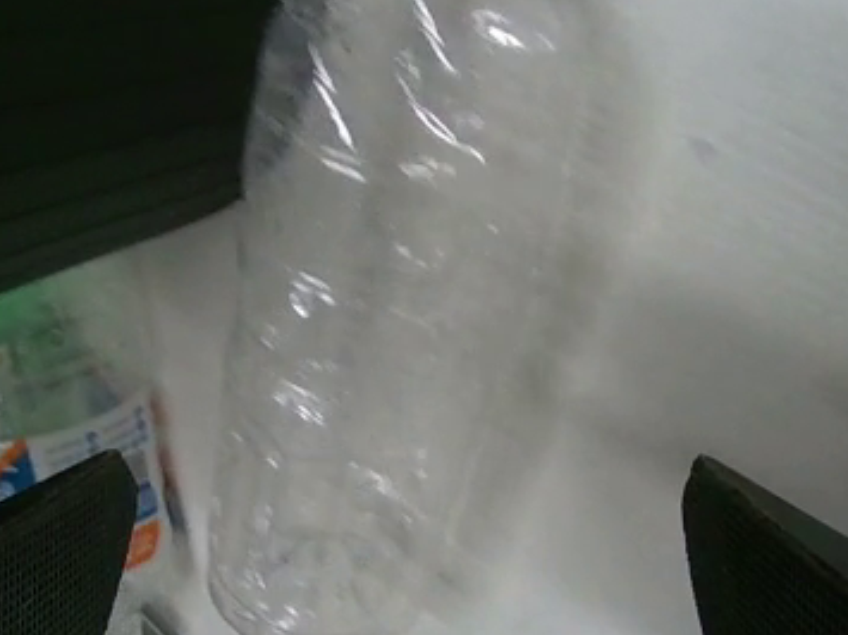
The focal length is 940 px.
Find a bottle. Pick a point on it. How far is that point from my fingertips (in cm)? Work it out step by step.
Where the fingertips would meet: at (407, 472), depth ≈ 14.9 cm
Bottle: at (416, 108), depth ≈ 17.6 cm
Forward = object depth - fingertip depth = 17.6 - 14.9 = 2.7 cm
Right of the fingertips ≈ 0.1 cm
Down from the fingertips ≈ -6.5 cm
Distance = √(forward² + right² + down²) = √(2.7² + 0.1² + (-6.5)²) = 7.0 cm
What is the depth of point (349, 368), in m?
0.215
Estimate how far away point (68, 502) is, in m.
0.124
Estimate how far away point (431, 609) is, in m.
0.292
